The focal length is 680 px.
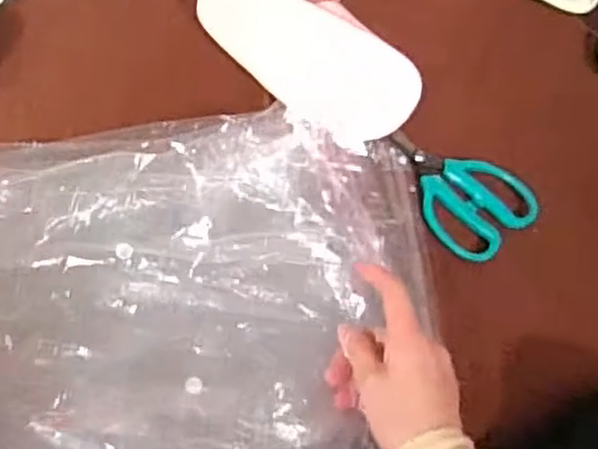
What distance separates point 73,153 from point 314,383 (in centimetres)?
28.2

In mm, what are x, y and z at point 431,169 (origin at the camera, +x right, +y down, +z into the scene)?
(115, -51, 639)

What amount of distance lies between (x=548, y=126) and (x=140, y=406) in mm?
437

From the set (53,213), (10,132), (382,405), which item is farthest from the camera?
(10,132)

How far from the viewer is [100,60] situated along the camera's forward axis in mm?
658

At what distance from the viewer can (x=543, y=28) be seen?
2.279 ft

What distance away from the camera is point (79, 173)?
0.570 meters

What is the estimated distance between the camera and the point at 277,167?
1.930 feet

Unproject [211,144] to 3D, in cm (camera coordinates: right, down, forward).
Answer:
(-7.8, -7.0, 59.7)

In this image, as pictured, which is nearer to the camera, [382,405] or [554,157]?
[382,405]

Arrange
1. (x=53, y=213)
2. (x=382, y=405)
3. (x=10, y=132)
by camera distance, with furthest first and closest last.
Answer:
1. (x=10, y=132)
2. (x=53, y=213)
3. (x=382, y=405)

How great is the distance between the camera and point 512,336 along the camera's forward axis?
59.6 cm

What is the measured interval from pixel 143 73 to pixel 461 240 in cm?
33.5

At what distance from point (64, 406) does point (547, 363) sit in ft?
1.236

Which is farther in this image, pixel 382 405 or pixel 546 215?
pixel 546 215

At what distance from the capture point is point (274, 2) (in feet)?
2.037

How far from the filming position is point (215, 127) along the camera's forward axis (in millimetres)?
606

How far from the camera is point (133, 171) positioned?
57.7cm

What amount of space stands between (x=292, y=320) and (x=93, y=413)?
0.543 feet

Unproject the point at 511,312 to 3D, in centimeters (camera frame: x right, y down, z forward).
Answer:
(16.7, 6.9, 60.2)

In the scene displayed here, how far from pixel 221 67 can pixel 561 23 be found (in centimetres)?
33.1

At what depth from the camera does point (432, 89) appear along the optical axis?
68.0cm
